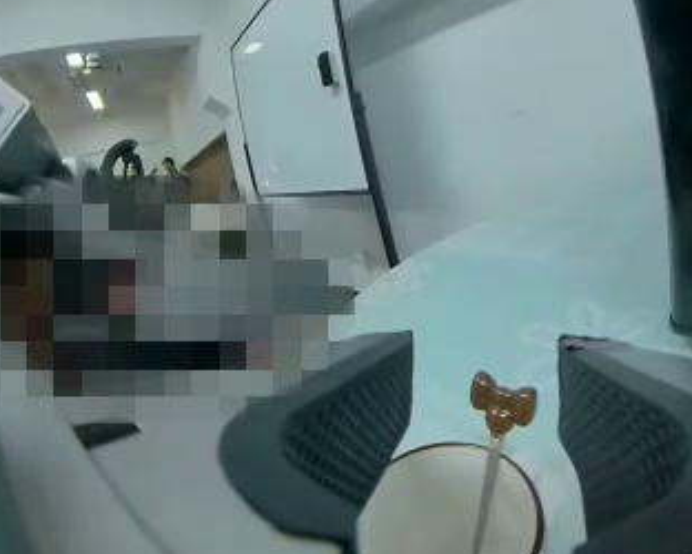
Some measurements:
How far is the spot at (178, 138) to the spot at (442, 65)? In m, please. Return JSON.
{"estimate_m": 6.230}
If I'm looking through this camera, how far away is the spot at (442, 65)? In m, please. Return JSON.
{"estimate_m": 0.935}
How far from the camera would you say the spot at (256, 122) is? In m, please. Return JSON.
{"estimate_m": 1.692}
